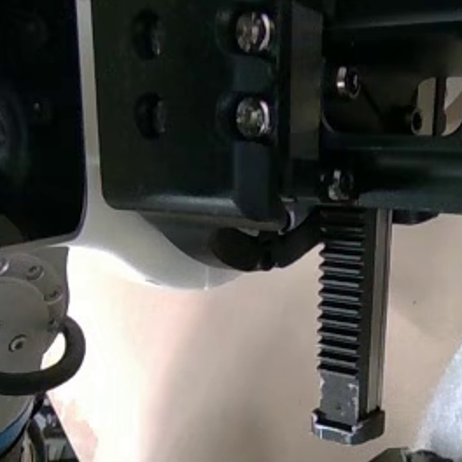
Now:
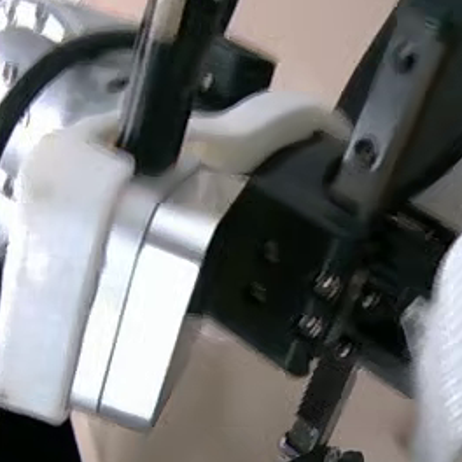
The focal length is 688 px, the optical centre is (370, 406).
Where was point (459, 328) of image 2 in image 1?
moved
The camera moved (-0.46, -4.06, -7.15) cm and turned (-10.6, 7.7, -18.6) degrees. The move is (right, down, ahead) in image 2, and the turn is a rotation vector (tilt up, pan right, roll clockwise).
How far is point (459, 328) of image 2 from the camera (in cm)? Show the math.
Same point in image 1: it moved, so can't triangulate
Estimated depth ~ 8.5 cm
